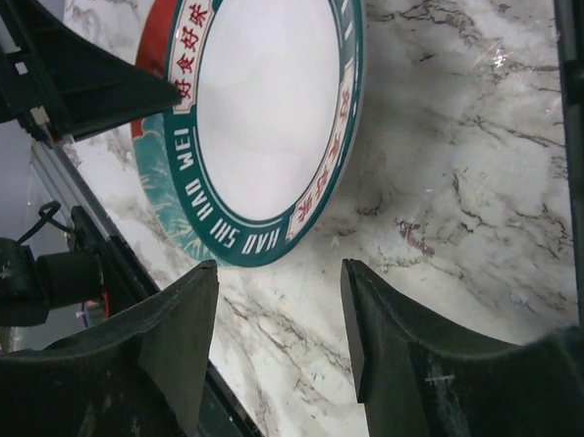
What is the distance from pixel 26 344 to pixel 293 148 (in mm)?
808

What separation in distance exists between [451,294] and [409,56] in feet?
0.40

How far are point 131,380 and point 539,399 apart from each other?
0.07 metres

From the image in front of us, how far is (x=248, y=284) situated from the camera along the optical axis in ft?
0.96

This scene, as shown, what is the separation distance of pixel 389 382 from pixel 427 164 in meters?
0.14

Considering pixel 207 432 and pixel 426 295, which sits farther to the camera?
pixel 207 432

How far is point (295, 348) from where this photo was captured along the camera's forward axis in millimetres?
267

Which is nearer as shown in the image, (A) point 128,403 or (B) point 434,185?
(A) point 128,403

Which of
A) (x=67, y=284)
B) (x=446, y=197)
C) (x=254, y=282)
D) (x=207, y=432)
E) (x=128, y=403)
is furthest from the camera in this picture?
(x=67, y=284)

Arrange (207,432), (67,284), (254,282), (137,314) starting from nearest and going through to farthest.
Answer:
(137,314), (254,282), (207,432), (67,284)

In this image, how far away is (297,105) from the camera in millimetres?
216

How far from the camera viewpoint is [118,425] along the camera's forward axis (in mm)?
69

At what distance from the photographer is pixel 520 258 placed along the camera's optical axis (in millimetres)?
167

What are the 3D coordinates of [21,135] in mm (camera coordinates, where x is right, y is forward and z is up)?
(-422, 598, 129)

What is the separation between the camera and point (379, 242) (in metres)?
0.21

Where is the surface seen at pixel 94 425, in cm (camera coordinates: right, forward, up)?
(-3.3, 6.3, -3.4)

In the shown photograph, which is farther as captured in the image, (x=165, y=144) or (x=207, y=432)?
(x=207, y=432)

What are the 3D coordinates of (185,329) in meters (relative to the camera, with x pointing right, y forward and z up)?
(-0.030, 0.108, -0.031)

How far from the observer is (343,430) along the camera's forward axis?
24.6cm

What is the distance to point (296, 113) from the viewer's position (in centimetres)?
21.8

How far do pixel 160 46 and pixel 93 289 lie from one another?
0.29 metres

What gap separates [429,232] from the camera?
0.637 feet

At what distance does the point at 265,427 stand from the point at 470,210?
231 mm
